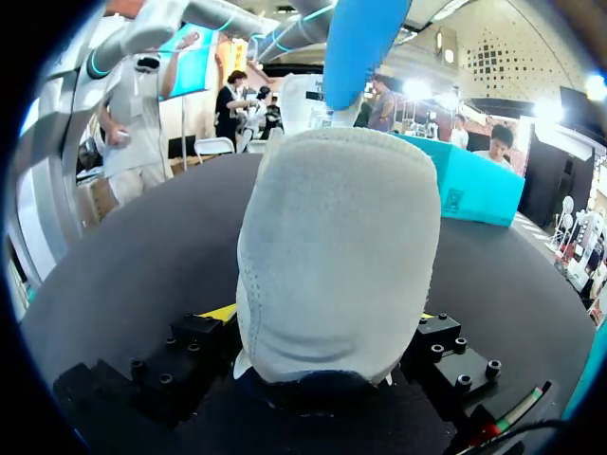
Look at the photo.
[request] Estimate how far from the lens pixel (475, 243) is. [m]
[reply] 0.26 m
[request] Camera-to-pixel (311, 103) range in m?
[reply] 0.16 m
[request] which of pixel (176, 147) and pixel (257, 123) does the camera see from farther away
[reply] pixel (257, 123)
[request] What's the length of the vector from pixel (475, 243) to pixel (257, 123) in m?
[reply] 3.26 m
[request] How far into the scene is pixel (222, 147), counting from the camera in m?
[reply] 1.57 m
